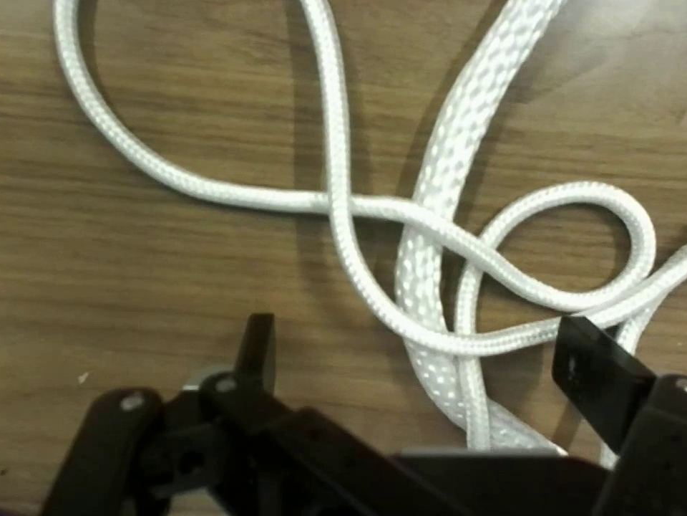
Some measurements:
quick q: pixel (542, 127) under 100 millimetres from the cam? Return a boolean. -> False
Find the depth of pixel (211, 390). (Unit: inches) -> 4.4 inches
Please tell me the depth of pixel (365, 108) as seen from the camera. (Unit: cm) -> 15.7 centimetres
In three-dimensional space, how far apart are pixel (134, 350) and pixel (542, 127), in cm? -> 14.7 centimetres
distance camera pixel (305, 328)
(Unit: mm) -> 172 millimetres
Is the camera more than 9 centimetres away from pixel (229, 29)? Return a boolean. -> True
